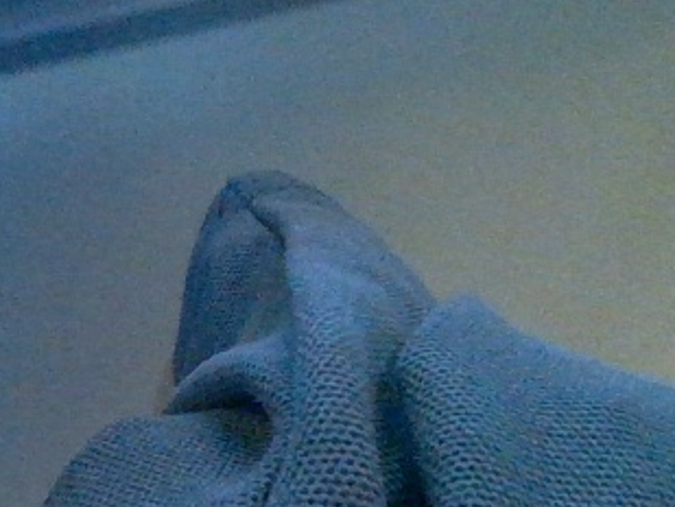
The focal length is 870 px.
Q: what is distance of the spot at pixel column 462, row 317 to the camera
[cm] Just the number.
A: 8.7
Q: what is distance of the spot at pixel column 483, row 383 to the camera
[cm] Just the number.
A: 7.9
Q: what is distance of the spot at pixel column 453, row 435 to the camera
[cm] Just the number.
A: 7.3
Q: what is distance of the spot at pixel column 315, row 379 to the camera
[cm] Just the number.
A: 7.5
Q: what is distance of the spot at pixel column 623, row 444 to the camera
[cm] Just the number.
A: 7.8
